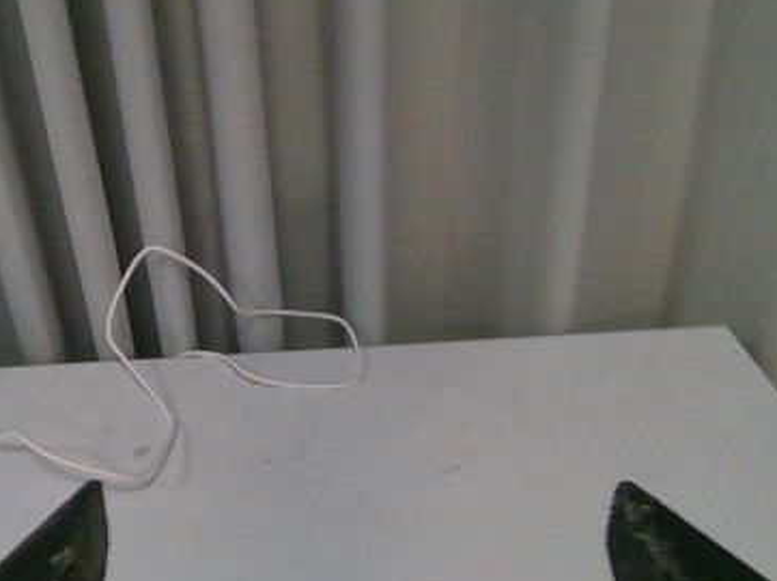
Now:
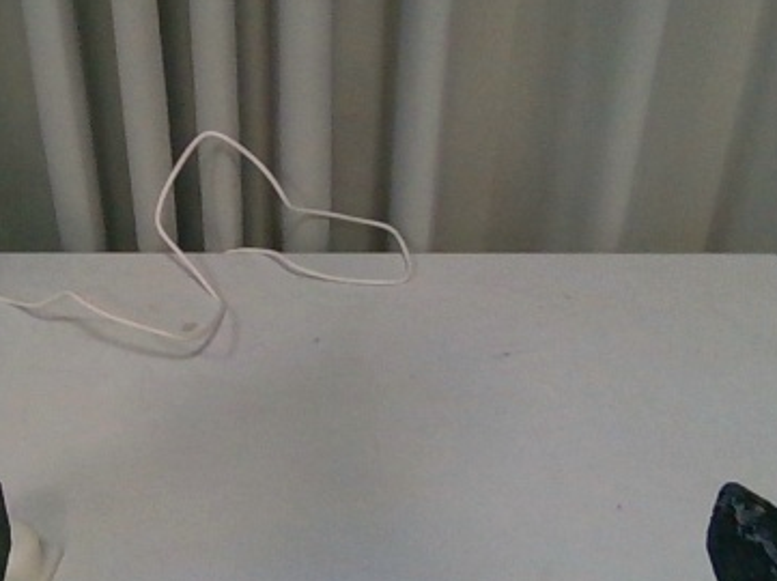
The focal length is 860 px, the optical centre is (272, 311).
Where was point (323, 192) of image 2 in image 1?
[273, 293]
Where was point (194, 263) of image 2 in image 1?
[147, 374]
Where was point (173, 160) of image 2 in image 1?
[120, 272]
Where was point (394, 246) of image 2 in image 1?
[347, 340]
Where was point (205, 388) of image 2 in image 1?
[157, 525]
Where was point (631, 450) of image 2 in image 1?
[575, 577]
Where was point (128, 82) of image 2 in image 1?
[68, 202]
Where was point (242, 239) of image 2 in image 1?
[196, 341]
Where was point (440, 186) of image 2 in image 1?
[389, 277]
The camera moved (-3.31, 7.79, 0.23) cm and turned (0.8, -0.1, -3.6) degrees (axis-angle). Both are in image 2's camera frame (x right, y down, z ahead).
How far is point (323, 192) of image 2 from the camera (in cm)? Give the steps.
Same point in image 1: (273, 293)
Lens distortion: small
With the camera's turn undone = (273, 293) rotated by (-0.8, 0.1, 3.6) degrees = (275, 305)
Shift in y = 305 - 192 = 113 px
Pixels from centre = 305 - 311 = -6 px
Depth = (focal length · move down - pixels from centre · move ahead) / shift = (860 · 7.79 - (-6) · 0.23) / 113 = (6699.4 - (-1.38)) / 113 = 6700.78 / 113 = 59.3 cm
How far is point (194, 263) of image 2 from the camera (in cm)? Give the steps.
Same point in image 1: (147, 374)
Lens distortion: small
With the camera's turn undone = (147, 374) rotated by (-0.8, 0.1, 3.6) degrees = (144, 378)
Shift in y = 378 - 263 = 115 px
Pixels from centre = 378 - 311 = 67 px
Depth = (focal length · move down - pixels from centre · move ahead) / shift = (860 · 7.79 - 67 · 0.23) / 115 = (6699.4 - 15.41) / 115 = 6683.99 / 115 = 58.1 cm
